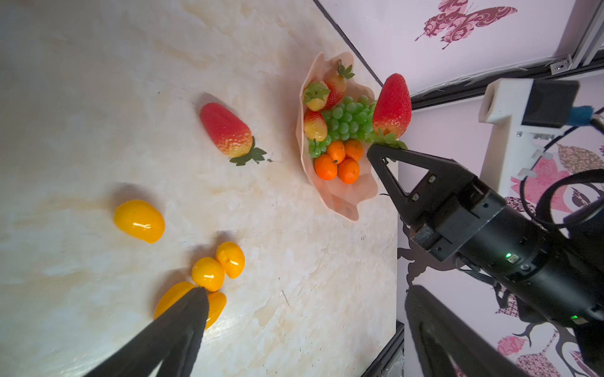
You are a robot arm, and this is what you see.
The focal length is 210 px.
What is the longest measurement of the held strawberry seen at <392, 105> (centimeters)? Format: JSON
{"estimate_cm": 5.5}

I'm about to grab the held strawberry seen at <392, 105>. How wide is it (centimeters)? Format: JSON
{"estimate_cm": 3.3}

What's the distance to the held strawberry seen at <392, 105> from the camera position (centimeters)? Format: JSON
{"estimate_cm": 19.7}

